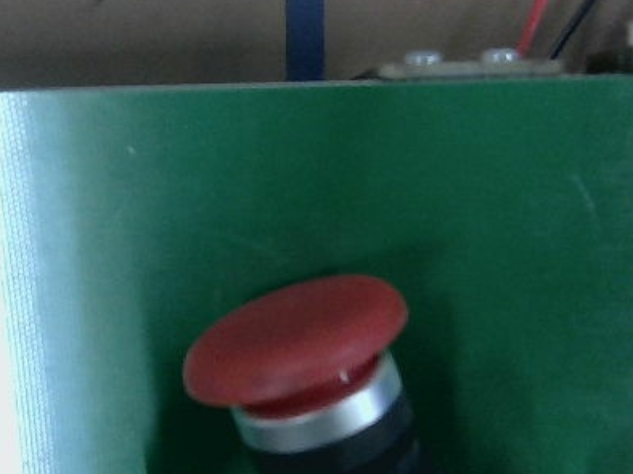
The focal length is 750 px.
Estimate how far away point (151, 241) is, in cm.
14.4
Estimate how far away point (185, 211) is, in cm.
14.2
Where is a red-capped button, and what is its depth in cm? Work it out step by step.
Pixel: (286, 354)
Edge pixels: (185, 386), (406, 312)
Span in the image = √((406 − 185)² + (386 − 312)²) = 233 px
Physical span ≈ 4.2 cm
Distance from the camera = focal length × physical span / span in the image = 750 × 4.2 / 233 = 13.5 cm
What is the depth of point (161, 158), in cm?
14.0
